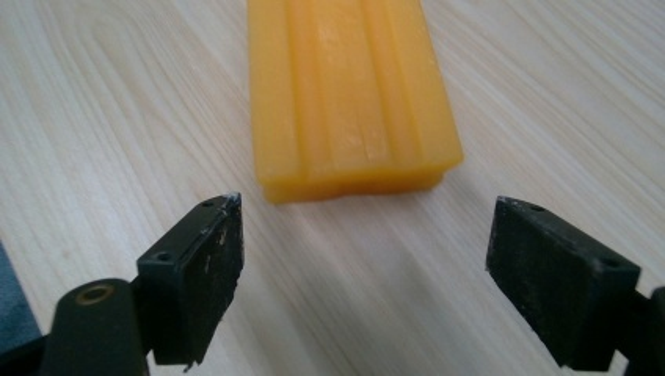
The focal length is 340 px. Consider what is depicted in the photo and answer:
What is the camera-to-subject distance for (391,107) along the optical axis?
126mm

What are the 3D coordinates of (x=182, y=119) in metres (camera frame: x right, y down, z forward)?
(-0.066, -0.030, 0.150)

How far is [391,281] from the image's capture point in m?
0.133

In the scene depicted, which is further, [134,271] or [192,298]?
[134,271]

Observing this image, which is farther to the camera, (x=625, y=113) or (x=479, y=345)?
(x=625, y=113)

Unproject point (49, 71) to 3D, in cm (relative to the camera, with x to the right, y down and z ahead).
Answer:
(-12.8, -5.3, 15.4)

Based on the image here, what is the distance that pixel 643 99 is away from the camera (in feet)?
0.556

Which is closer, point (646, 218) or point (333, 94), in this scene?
point (333, 94)

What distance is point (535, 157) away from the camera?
6.11 inches

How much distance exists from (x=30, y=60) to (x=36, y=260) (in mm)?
94

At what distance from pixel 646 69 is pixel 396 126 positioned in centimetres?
15.4

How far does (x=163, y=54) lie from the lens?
0.161 metres

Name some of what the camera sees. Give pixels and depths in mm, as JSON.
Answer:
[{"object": "block", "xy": [350, 94], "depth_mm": 127}]

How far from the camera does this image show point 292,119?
121mm

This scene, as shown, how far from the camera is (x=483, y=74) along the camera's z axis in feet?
0.551

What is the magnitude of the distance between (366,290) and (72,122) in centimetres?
14.3

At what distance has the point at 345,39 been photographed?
135 millimetres

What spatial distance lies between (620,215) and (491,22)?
0.112m
